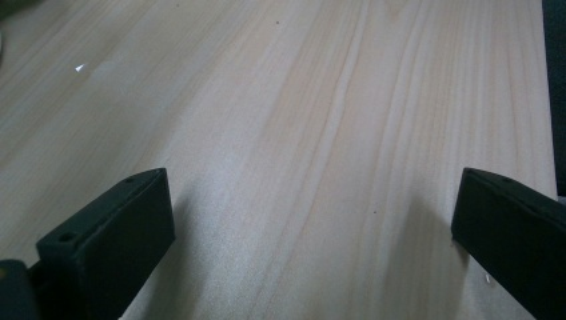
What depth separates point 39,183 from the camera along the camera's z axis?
4.15 inches

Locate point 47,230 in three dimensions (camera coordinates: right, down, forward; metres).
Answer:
(-0.080, 0.024, 0.097)

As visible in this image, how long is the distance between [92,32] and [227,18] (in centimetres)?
6.6

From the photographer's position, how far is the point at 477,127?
11.9 cm

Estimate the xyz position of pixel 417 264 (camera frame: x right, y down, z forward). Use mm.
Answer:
(44, 34, 95)

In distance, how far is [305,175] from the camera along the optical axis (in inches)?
4.28

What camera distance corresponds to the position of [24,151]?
111 millimetres

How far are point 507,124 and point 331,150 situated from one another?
7.6 cm

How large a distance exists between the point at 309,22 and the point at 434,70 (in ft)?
0.212

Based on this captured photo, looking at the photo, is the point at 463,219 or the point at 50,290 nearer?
the point at 50,290

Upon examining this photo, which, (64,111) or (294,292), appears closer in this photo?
(294,292)

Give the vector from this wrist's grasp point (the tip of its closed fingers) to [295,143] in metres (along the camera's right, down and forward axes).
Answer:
(-0.005, -0.014, 0.001)

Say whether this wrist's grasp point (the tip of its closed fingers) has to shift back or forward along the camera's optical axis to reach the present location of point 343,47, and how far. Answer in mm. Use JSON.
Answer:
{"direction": "forward", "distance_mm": 25}

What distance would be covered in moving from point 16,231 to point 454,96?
0.576 ft

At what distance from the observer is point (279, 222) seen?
101mm

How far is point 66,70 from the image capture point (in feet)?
0.426

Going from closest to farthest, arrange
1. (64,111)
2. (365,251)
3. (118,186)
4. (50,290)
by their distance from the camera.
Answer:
(50,290)
(118,186)
(365,251)
(64,111)

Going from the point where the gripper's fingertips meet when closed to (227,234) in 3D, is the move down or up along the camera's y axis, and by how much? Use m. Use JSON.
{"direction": "down", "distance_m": 0.018}

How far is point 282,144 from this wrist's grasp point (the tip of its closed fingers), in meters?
0.017

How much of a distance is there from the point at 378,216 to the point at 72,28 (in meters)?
0.166

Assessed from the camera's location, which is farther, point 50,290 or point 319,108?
point 319,108

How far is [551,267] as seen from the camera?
0.062 meters

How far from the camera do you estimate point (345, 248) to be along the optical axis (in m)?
0.097

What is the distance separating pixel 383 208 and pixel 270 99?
2.50 inches

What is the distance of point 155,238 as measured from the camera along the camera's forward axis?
2.96 inches

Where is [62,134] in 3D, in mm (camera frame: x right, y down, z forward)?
(-89, -11, 115)

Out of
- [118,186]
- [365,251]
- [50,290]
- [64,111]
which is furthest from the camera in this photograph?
[64,111]
